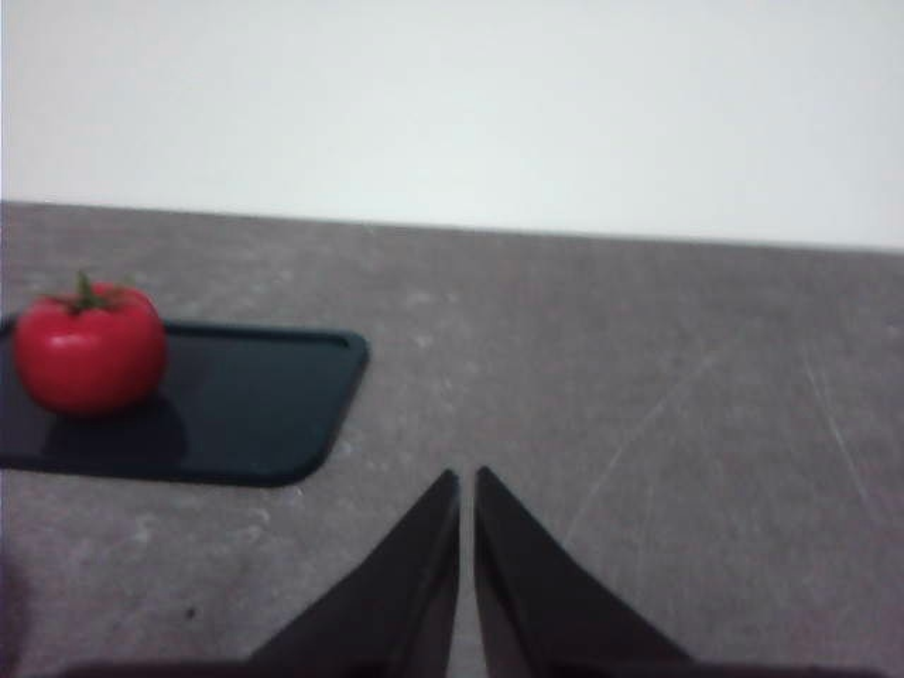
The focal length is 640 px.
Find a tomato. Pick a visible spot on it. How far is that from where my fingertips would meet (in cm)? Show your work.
Where the fingertips would meet: at (468, 490), depth: about 12.3 cm
Tomato: at (89, 346), depth: about 33.7 cm
Forward = object depth - fingertip depth = 33.7 - 12.3 = 21.4 cm
Right of the fingertips: about -19.8 cm
Down from the fingertips: about -2.5 cm
Distance = sqrt(forward^2 + right^2 + down^2) = sqrt(21.4^2 + (-19.8)^2 + (-2.5)^2) = 29.3 cm
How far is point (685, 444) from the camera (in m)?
0.376
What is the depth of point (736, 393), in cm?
42.6
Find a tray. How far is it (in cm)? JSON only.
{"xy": [246, 410], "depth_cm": 38.2}
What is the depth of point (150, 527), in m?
0.302
